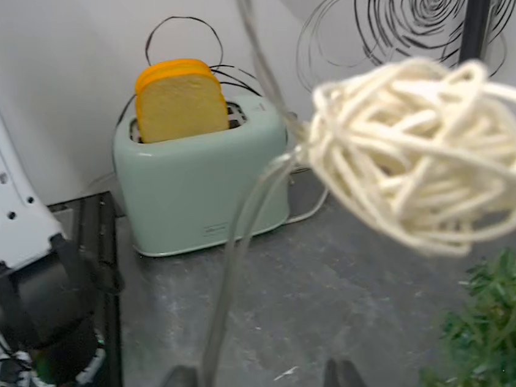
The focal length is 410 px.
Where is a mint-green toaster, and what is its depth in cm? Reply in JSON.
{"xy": [188, 178], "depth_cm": 51.0}
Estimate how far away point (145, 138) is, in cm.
49.9
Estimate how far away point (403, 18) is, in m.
0.766
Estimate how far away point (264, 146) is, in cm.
53.2
